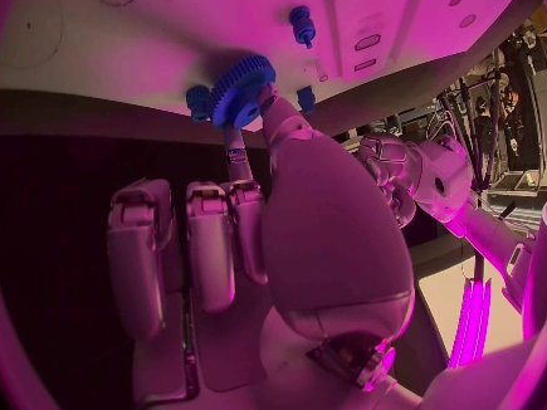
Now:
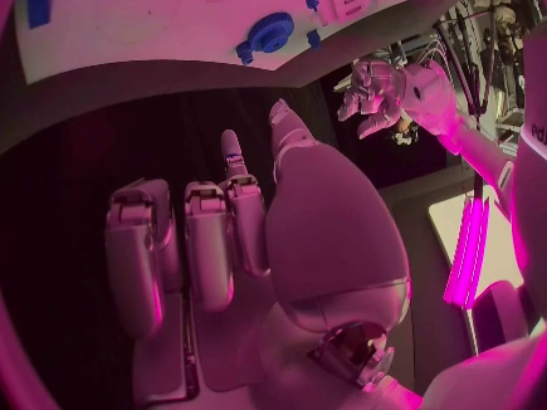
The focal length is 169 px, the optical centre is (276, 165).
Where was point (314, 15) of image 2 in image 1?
[309, 62]
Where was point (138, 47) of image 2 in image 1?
[33, 72]
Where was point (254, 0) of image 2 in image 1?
[196, 11]
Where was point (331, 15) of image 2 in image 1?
[333, 66]
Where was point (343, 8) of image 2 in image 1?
[353, 57]
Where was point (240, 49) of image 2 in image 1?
[191, 96]
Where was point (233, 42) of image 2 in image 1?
[178, 85]
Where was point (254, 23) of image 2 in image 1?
[209, 61]
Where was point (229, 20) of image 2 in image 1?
[159, 46]
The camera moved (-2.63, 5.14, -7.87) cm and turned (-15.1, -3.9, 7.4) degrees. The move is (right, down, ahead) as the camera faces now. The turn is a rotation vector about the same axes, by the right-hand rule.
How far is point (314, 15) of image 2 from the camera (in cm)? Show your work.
In image 1: (309, 62)
Lens distortion: too large to triangulate
Estimated depth ≈ 19.9 cm
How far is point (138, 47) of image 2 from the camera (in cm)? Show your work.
In image 1: (33, 72)
Lens distortion: too large to triangulate
Estimated depth ≈ 10.5 cm
